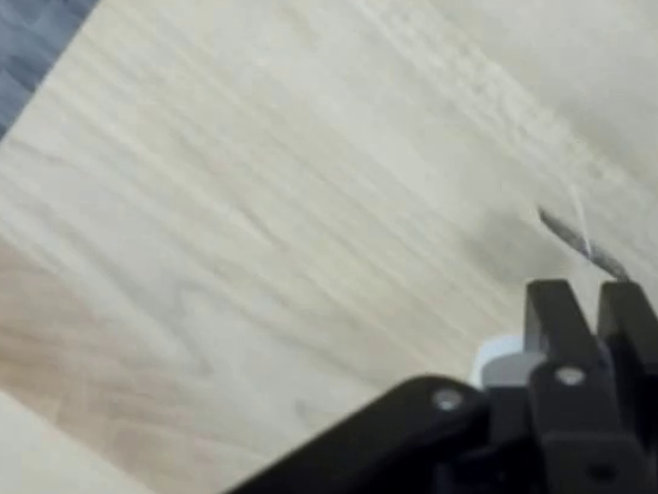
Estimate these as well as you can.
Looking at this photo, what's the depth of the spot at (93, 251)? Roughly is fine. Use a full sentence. The camera sees the spot at (93, 251) at a depth of 26 cm.
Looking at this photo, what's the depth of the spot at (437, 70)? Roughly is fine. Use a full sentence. The camera sees the spot at (437, 70) at a depth of 23 cm.
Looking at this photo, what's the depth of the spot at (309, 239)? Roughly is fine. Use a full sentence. The camera sees the spot at (309, 239) at a depth of 25 cm.
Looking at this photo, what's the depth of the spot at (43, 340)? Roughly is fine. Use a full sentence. The camera sees the spot at (43, 340) at a depth of 27 cm.
